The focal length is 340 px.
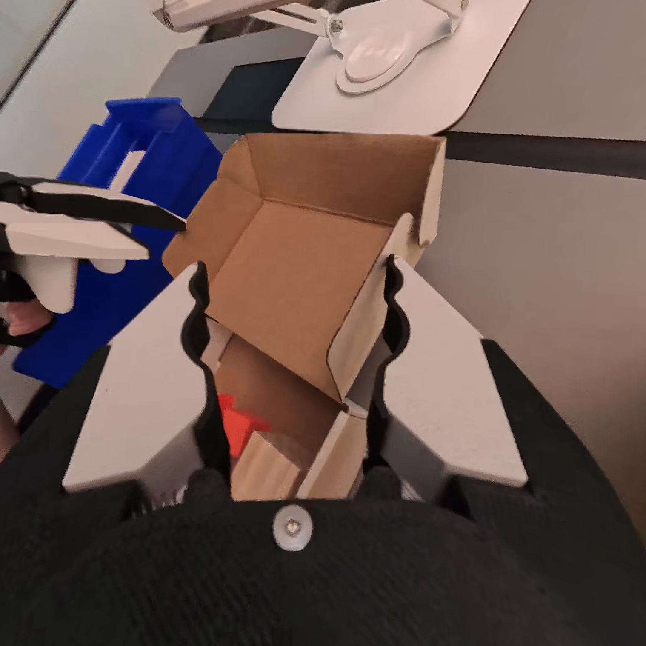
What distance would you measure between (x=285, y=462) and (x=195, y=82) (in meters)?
0.615

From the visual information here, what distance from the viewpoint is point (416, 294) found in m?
0.110

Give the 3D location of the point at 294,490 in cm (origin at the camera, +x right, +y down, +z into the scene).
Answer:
(-1.7, 9.0, 20.0)

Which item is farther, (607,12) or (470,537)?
(607,12)

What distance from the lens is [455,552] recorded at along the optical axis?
0.053m

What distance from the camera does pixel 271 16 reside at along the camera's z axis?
11.32 inches

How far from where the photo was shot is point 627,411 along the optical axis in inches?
6.68

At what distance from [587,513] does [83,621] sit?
74 millimetres

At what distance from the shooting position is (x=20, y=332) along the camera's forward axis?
0.219 m

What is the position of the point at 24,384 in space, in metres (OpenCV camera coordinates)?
(-0.435, 0.085, 0.475)

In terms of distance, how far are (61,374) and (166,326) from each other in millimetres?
306

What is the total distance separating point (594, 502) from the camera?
0.064 meters

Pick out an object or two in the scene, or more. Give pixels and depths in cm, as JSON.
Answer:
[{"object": "white stand", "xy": [398, 57], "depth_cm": 29.3}, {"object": "red cube", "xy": [239, 424], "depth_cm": 23.8}, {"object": "pale block", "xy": [265, 468], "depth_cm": 20.4}, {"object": "blue bin", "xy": [155, 167], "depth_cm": 29.3}]

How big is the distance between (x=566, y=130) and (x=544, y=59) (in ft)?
0.226

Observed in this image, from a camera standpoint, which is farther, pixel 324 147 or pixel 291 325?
pixel 291 325

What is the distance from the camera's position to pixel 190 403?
0.242 ft

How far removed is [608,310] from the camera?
182mm

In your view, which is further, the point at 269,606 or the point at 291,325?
the point at 291,325
